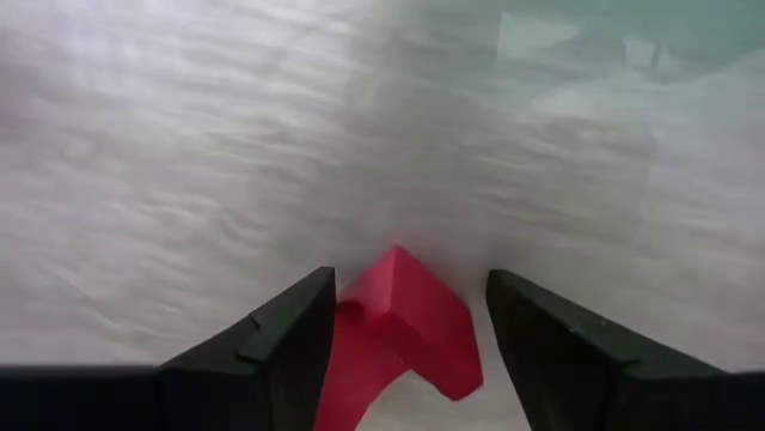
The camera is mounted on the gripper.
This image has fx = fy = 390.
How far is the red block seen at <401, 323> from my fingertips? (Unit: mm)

That's about 22 millimeters.

